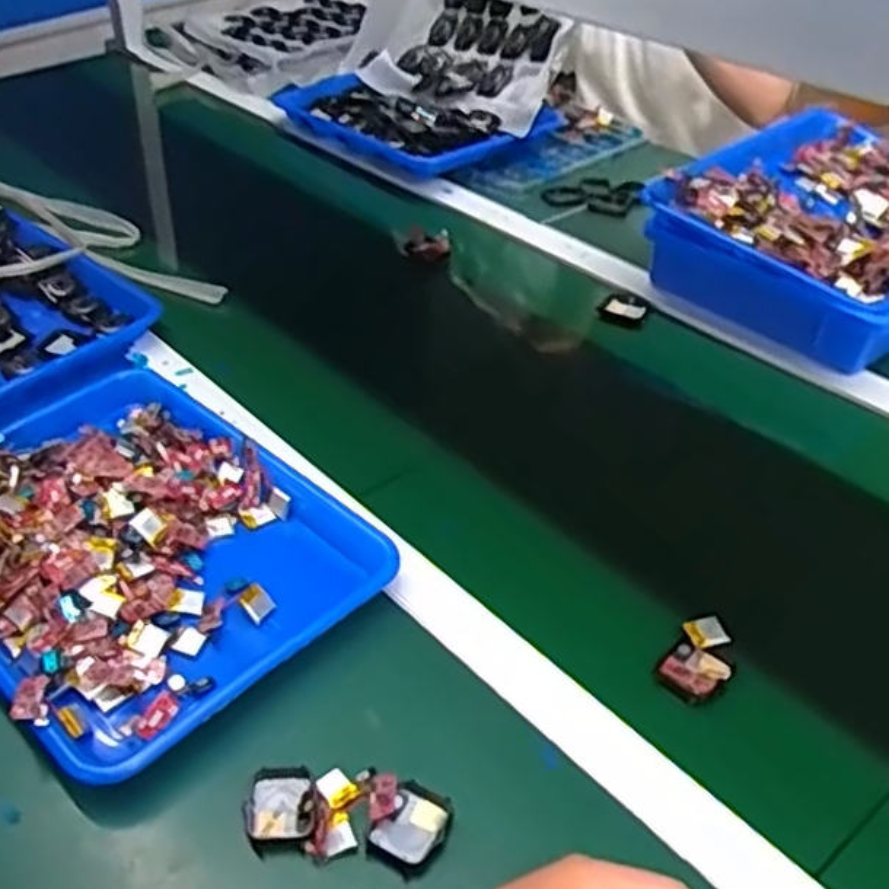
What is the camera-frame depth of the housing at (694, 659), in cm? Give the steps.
Opposite edges: (719, 618), (671, 691)
Physical size across the view ~ 5.4 cm
Apparent size = sqrt((719 - 671)**2 + (691 - 618)**2) = 87 px
Focal length ~ 920 px
Depth = focal length * physical size / apparent size = 920 * 5.4 / 87 = 57.1 cm
